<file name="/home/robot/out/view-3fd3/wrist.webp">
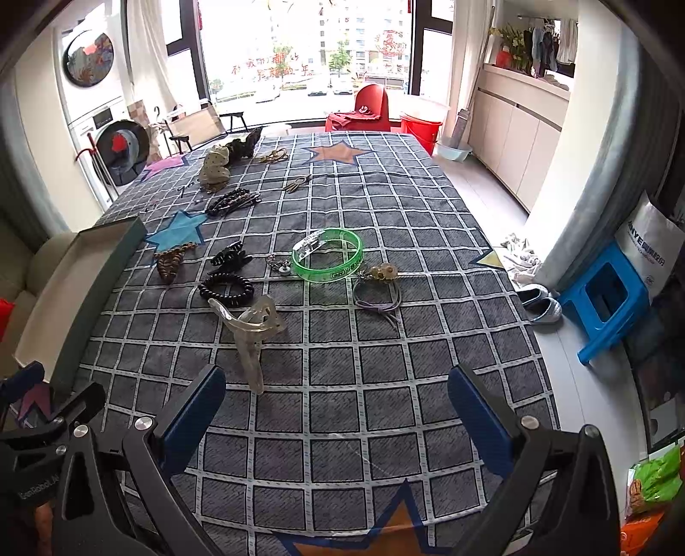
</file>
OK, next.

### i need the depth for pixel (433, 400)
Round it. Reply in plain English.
Depth: 19 cm.

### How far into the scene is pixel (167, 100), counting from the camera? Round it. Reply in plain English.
It's roughly 136 cm from the lens.

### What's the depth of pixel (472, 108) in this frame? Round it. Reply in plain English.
It's 148 cm away.

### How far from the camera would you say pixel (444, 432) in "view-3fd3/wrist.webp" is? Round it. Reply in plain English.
Close to 17 cm.

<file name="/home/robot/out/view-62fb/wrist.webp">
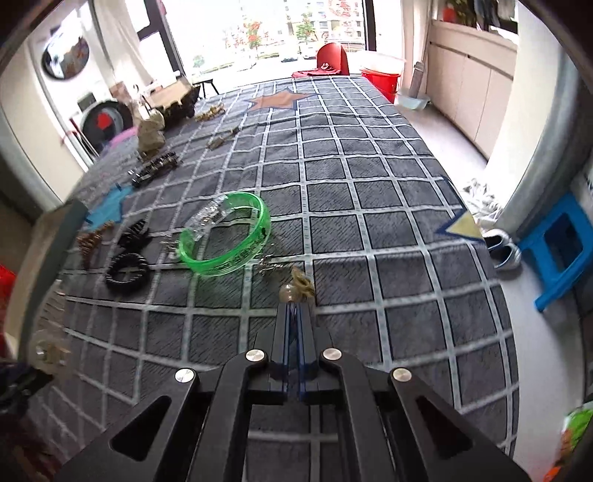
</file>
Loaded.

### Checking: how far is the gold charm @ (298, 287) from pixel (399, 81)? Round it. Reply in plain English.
Close to 202 cm.

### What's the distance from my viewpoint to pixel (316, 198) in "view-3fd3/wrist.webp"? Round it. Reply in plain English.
Maybe 37 cm.

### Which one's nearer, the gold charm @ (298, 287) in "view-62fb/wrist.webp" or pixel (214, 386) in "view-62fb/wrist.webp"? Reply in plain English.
It looks like pixel (214, 386) in "view-62fb/wrist.webp" is nearer.

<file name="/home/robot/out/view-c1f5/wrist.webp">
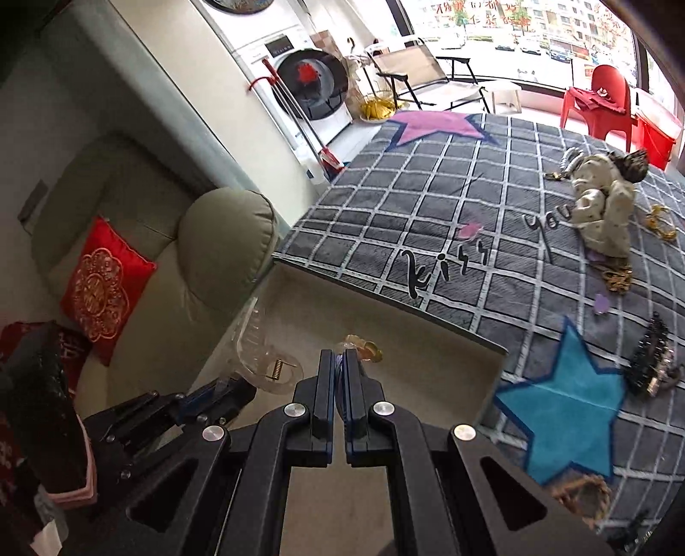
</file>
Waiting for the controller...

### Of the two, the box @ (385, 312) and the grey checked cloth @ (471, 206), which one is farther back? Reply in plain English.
The grey checked cloth is more distant.

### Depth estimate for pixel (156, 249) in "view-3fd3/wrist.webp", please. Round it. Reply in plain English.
Its depth is about 32 cm.

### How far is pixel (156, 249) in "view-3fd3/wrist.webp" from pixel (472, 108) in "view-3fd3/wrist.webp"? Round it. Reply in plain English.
About 225 cm apart.

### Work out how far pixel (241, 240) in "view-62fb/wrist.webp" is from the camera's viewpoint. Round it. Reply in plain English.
Looks like 18 cm.

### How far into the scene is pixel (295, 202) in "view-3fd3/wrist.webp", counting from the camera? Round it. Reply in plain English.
37 cm or so.

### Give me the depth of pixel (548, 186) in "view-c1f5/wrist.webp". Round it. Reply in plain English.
Roughly 20 cm.

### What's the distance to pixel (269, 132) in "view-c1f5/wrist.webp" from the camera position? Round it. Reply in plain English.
That's 93 cm.

